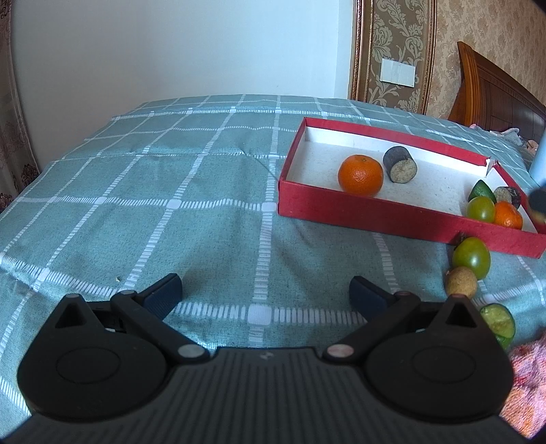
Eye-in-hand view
Operator: Is the surface at (x=365, y=306) further back in the scene than the surface at (x=396, y=307)?
Robot: yes
Operator: please estimate depth for the red tray seen at (x=369, y=212)
In metres, please. Reply in plain English. Write "absent" for anything that's not in the picture.
Robot: In this image, the depth of the red tray seen at (x=369, y=212) is roughly 0.185 meters.
Operator: Point to a dark cut cylinder fruit, then give the depth in metres. Write "absent" for anything that's not in the picture.
Robot: (x=400, y=165), 0.241 meters
Operator: Which is farther away in this picture, the surface at (x=449, y=320) or the surface at (x=229, y=290)? Reply in plain English.
Robot: Of the surface at (x=449, y=320) and the surface at (x=229, y=290), the more remote from the camera is the surface at (x=229, y=290).
Operator: How distant is the surface at (x=162, y=143) from the green tomato seen at (x=472, y=257)? In metres, please. Reply in plain English. Write "absent" for anything that's not in the picture.
Robot: The real-world distance between the green tomato seen at (x=472, y=257) and the surface at (x=162, y=143) is approximately 0.385 meters.
Operator: Find a tan round fruit. Give the pixel, then the depth in metres. Write "absent" for anything that's not in the picture.
Robot: (x=461, y=282), 0.129 meters
